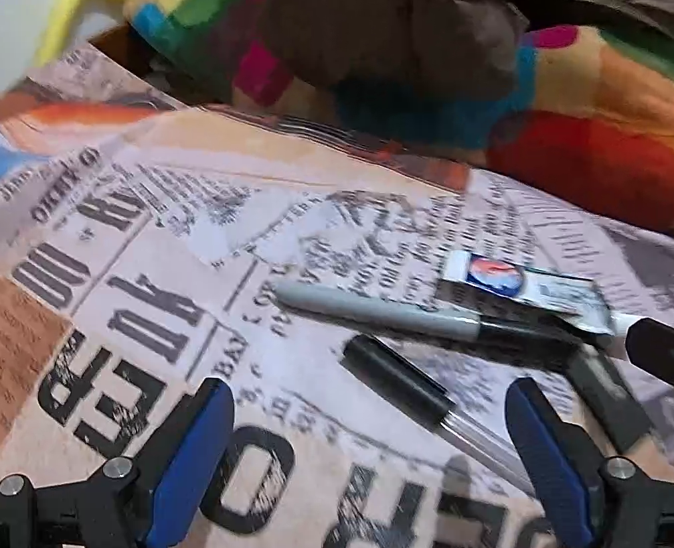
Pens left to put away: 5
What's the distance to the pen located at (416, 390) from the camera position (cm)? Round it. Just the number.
15

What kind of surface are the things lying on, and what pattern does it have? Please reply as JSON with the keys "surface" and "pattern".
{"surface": "fabric cover", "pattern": "newspaper-style print"}

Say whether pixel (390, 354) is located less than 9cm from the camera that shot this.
no

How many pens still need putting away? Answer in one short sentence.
There are 5 pens left to put away.

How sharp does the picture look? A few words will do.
Somewhat soft and grainy

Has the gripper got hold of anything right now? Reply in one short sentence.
No, its jaws are open and don't appear to be gripping anything.

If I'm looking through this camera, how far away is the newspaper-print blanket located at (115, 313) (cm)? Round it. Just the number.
17

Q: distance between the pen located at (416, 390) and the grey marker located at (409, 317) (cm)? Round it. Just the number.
3

